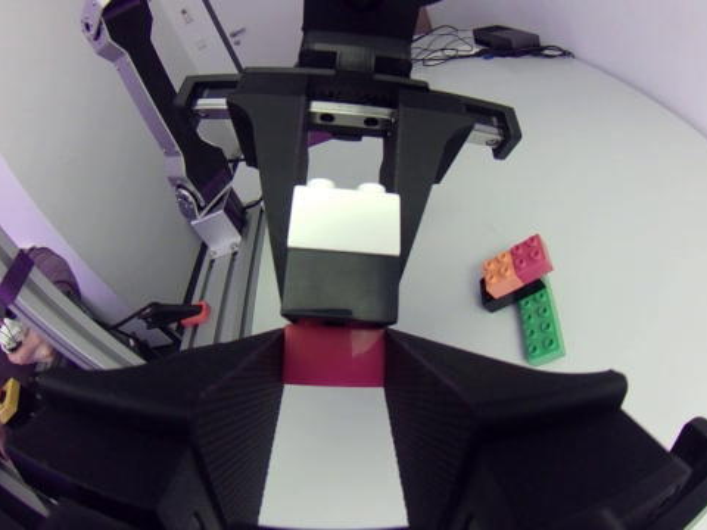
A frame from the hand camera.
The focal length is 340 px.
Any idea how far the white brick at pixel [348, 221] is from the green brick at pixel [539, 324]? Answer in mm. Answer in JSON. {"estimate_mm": 245}
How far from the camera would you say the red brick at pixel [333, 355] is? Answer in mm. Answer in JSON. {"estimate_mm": 101}
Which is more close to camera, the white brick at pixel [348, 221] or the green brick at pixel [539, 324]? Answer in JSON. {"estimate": "white brick"}
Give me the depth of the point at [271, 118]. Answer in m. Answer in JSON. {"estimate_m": 0.111}
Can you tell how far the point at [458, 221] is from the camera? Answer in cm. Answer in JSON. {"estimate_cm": 40.9}
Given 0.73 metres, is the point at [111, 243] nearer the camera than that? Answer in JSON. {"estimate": false}
